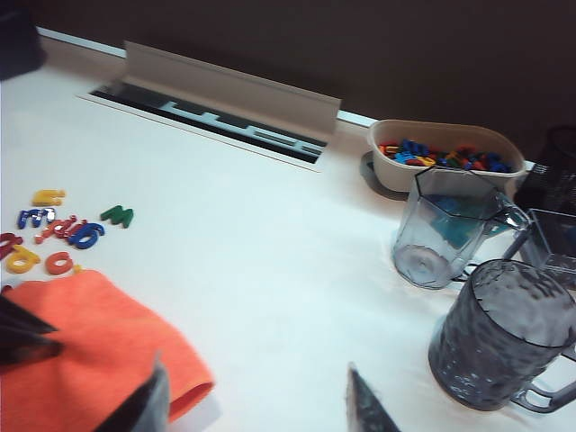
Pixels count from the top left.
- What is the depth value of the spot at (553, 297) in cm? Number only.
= 30.7
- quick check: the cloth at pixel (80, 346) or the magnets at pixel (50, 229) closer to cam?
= cloth
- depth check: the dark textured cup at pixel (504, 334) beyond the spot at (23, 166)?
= nope
